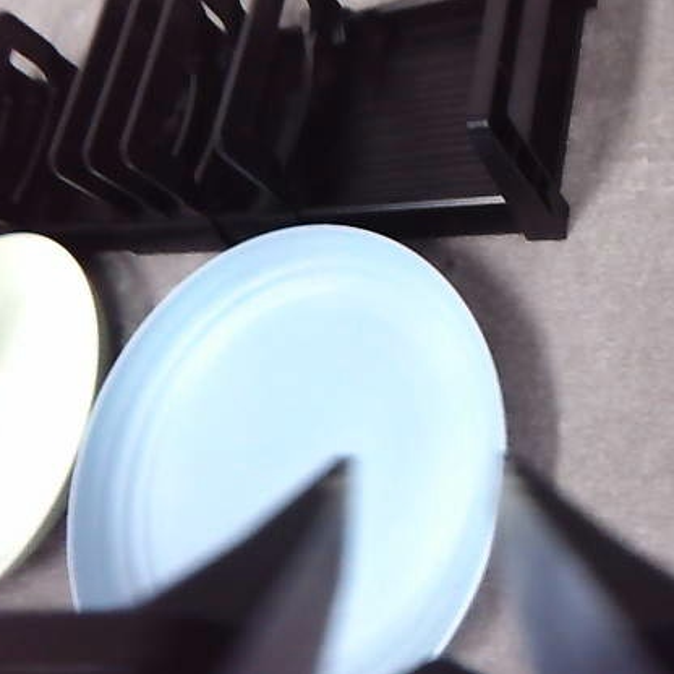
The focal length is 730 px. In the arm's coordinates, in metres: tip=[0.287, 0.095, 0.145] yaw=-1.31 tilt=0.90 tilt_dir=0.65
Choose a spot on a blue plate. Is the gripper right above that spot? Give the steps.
Blue plate: at (287, 415)
Going straight down, the gripper lands at: (610, 590)
Gap right in the image ~ -0.132 m
Gap up in the image ~ 0.077 m
Image right, in the arm's axes = (cos(yaw), sin(yaw)) = (cos(-1.31), sin(-1.31)) = (0.258, -0.966)
Image up, in the arm's axes = (-sin(yaw), cos(yaw)) = (0.966, 0.258)
Move = gap right * image right + gap up * image up = -0.132 * (0.258, -0.966) + 0.077 * (0.966, 0.258) = (0.040, 0.147) m
Target = tip + move = (0.287, 0.095) + (0.040, 0.147) = (0.327, 0.242) m
Distance to move = sqrt(0.040**2 + 0.147**2) = 0.152 m
Lined up (within 0.02 m)? 0.152 >= 0.02, so no
